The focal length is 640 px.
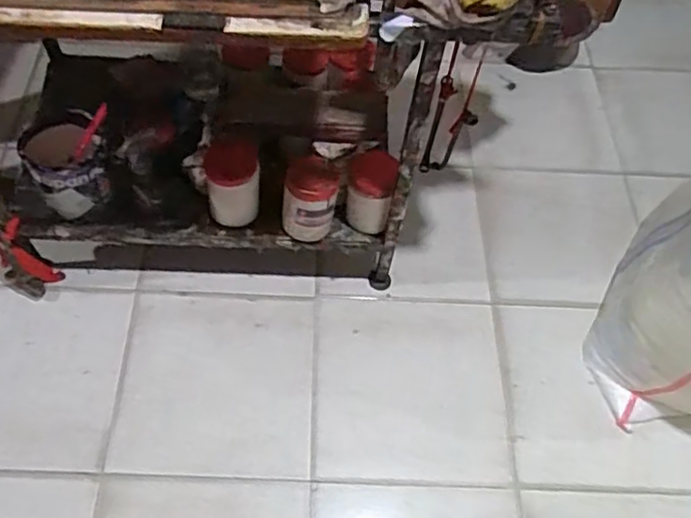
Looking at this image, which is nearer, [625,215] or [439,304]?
[439,304]

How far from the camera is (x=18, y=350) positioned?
1.344 meters

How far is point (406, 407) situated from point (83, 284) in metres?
0.778

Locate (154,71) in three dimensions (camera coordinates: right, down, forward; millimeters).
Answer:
(-467, -457, 1531)

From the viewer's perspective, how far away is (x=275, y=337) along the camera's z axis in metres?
1.382

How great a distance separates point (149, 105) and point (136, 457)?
32.45 inches

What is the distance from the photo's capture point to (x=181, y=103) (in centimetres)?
151.2

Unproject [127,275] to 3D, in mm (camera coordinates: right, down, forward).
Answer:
(-506, 38, 1451)

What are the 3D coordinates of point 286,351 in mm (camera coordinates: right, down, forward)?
(-126, 198, 1358)

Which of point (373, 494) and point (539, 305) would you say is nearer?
point (373, 494)

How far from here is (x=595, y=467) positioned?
130.5 cm

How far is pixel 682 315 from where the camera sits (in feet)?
3.795

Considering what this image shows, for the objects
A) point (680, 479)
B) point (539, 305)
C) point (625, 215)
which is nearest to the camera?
point (680, 479)

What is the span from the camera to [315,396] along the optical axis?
1.317 meters

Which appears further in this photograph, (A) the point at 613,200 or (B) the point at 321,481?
(A) the point at 613,200

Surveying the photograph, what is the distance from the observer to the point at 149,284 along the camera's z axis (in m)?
1.445

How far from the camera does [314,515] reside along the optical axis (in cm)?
121.0

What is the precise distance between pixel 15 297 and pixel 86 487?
0.484 meters

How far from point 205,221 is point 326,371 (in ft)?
1.330

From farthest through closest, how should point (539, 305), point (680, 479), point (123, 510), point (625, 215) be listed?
point (625, 215)
point (539, 305)
point (680, 479)
point (123, 510)

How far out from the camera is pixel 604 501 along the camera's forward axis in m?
1.271

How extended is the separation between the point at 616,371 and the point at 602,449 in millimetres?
162

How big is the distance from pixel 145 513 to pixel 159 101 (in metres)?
0.932
